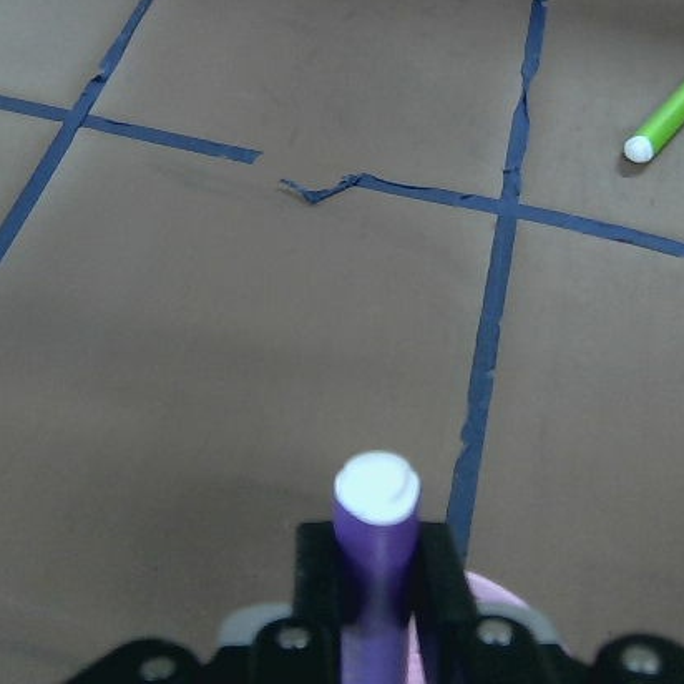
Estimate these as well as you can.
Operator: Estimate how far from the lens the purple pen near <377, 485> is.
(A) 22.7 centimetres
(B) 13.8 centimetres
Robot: (B) 13.8 centimetres
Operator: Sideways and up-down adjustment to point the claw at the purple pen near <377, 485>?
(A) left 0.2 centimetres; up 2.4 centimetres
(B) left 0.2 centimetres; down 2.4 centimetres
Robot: (A) left 0.2 centimetres; up 2.4 centimetres
